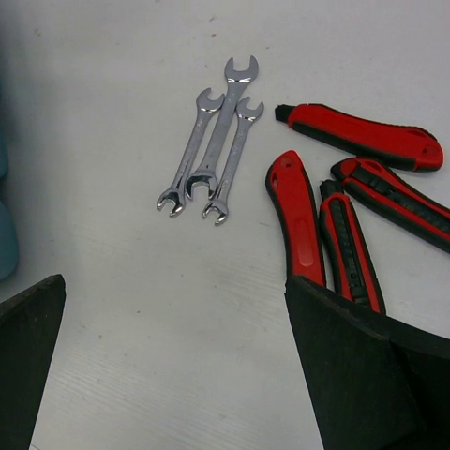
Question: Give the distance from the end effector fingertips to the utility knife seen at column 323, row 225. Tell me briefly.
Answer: The utility knife sits 22.3cm from the gripper's fingertips.

